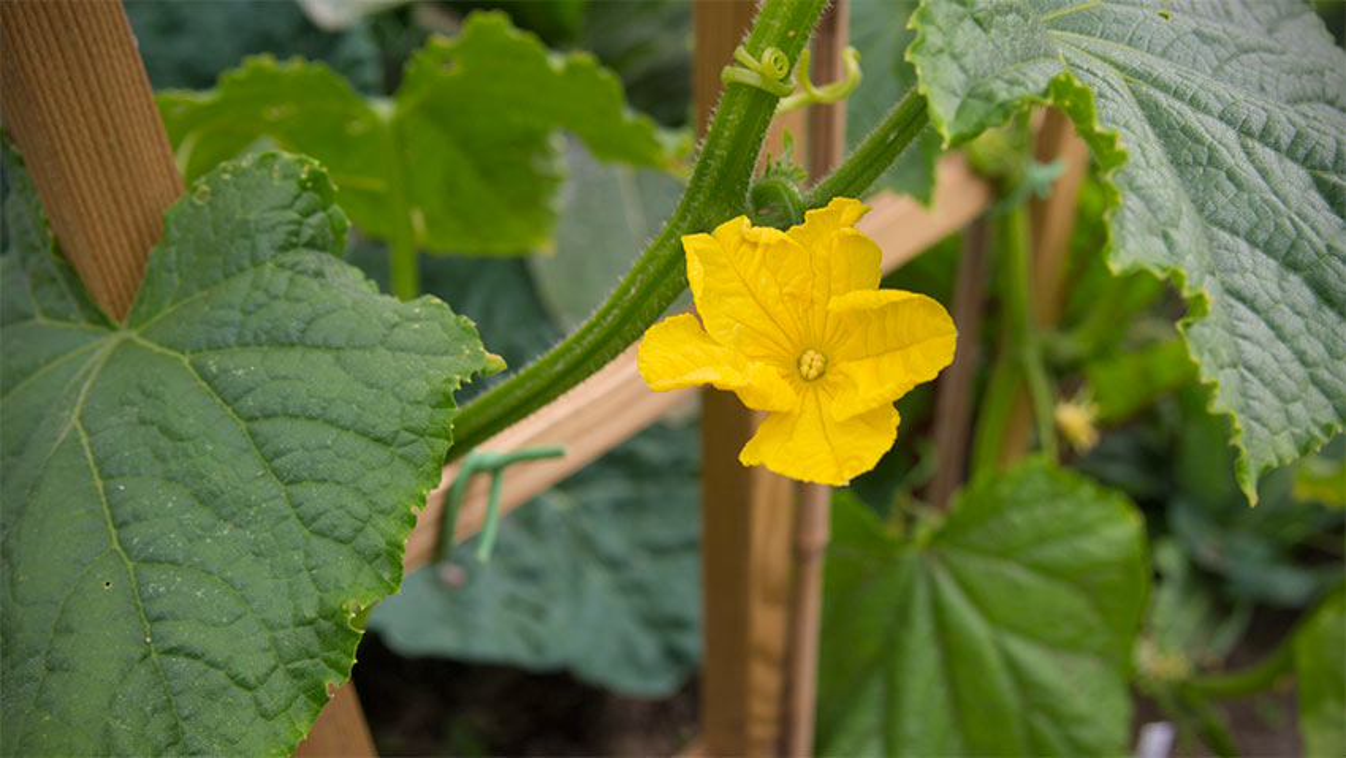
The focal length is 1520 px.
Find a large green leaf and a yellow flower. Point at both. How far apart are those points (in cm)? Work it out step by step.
Large green leaf: pixel (429, 136), depth ≈ 40.9 cm
Yellow flower: pixel (800, 341), depth ≈ 25.1 cm
Difference in the image plane ≈ 10.5 cm
Depth difference = 40.9 - 25.1 = 15.8 cm
Straight-line distance = √(difference in the image plane² + depth difference²) = √(10.5² + 15.8²) = 19.0 cm
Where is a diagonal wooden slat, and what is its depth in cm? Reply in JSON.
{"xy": [635, 402], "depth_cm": 34.1}
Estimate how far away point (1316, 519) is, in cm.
60.4
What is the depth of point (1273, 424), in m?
0.247
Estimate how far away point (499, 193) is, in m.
0.434
